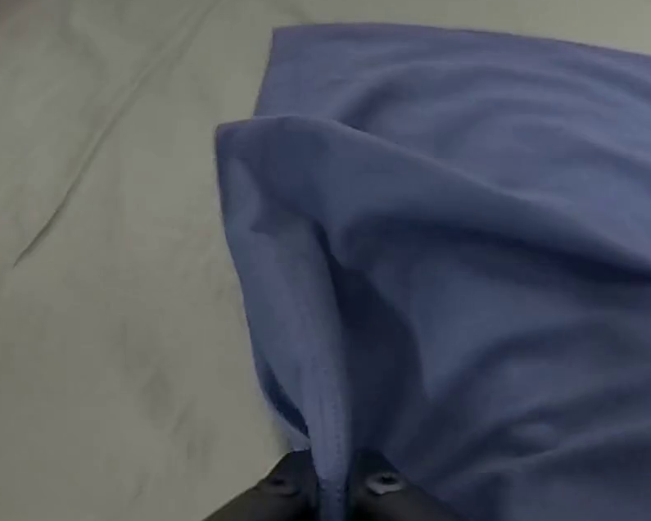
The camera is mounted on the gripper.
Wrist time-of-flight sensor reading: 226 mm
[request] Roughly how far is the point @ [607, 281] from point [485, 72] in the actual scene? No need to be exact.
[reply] About 17 cm apart.
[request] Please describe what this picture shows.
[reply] The picture shows a folded and wrinkled piece of blue fabric lying on a pale, slightly creased surface, with the dark tips of a gripper visible at the bottom edge.
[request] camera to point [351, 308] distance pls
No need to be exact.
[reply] Close to 16 cm.
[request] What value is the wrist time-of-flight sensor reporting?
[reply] The wrist time-of-flight sensor is reporting 226 mm.
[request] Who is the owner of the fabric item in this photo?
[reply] The photo does not show who owns the fabric item.
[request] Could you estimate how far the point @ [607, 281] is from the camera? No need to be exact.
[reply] Looks like 16 cm.
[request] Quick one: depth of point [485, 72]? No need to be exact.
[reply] Depth: 27 cm.
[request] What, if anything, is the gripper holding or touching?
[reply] The gripper is holding an edge of the blue fabric between its jaws.
